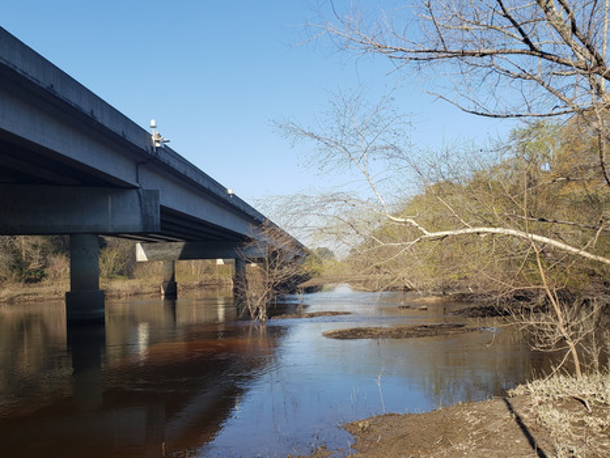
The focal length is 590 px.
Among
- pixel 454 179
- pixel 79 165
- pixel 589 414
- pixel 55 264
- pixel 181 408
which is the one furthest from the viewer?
pixel 55 264

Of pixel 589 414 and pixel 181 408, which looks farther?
pixel 181 408

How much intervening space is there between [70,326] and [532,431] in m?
25.5

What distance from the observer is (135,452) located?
955cm

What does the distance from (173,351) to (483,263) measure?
45.9ft

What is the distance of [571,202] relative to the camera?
1334cm

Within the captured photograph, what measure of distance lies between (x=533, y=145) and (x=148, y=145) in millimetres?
16941

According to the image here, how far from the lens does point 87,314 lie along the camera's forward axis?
28.9 meters

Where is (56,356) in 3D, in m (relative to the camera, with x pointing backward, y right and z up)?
(-20.31, -8.50, -4.38)

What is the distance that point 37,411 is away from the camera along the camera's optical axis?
12724 millimetres

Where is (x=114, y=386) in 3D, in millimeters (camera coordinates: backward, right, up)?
(-15163, -4877, -4042)

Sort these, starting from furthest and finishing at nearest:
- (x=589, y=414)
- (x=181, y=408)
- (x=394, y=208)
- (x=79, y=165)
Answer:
(x=79, y=165), (x=181, y=408), (x=394, y=208), (x=589, y=414)

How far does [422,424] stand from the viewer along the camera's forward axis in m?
9.29

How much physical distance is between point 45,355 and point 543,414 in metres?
18.0

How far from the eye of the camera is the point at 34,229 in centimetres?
2407

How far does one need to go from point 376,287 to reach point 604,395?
3379mm

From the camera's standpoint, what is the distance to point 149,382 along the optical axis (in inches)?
610

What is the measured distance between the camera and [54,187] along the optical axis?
24330mm

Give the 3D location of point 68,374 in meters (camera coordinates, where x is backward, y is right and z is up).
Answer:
(-16.91, -6.74, -4.17)

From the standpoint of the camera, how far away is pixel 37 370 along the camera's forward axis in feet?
58.1

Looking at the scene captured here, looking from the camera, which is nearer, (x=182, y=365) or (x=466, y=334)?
(x=182, y=365)

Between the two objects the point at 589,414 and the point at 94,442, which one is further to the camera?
the point at 94,442

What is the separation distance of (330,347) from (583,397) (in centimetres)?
1317
